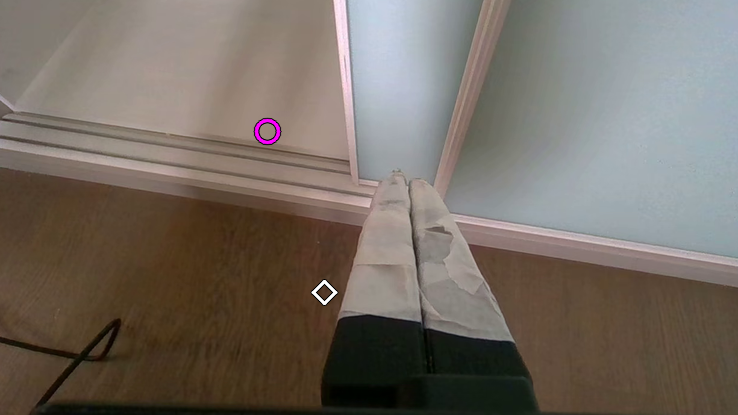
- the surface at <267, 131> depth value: 80 centimeters
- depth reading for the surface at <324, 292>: 74 centimeters
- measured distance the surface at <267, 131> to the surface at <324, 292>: 35 centimeters
